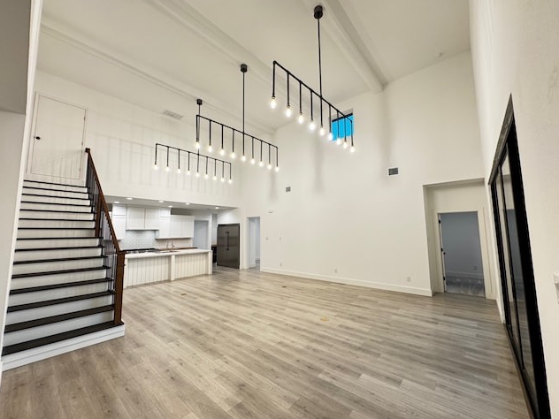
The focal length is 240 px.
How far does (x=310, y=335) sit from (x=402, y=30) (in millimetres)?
5529

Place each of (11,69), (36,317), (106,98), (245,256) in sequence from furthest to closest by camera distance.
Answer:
(245,256)
(106,98)
(36,317)
(11,69)

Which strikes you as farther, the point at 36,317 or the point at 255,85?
the point at 255,85

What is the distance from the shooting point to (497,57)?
1.80 m

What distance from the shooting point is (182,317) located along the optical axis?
4.11m

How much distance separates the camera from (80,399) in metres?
2.12

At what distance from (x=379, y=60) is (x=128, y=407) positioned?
683 centimetres

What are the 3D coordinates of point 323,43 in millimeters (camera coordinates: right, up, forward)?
(863, 3266, 4619)

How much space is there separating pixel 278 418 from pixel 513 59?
2.88 m

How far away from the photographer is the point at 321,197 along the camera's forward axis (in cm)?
704

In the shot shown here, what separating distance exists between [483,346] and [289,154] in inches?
263

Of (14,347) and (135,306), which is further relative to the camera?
(135,306)

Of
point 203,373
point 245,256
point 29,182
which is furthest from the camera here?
point 245,256

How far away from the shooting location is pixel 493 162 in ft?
8.85

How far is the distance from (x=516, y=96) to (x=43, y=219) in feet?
21.4

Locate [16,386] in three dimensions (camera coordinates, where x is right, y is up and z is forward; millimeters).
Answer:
(-2561, -1726, 2299)

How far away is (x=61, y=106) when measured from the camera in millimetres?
5819

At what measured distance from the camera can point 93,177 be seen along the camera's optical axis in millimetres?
5623

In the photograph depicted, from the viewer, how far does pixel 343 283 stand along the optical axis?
6.38 metres

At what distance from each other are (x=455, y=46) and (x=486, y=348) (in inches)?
213

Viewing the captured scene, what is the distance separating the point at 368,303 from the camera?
467 cm

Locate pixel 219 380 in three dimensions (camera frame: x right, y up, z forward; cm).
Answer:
(-60, -171, 236)

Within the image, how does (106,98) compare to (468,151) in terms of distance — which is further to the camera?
(106,98)
